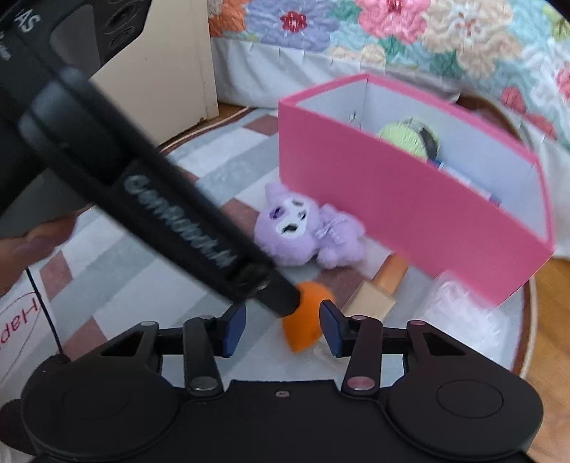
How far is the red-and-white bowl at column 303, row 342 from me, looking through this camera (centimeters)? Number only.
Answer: Not in frame.
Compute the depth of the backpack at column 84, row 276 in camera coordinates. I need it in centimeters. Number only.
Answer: No backpack in this image.
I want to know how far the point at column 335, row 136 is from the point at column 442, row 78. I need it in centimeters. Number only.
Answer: 29.0
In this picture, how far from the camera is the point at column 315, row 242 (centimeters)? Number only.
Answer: 23.0
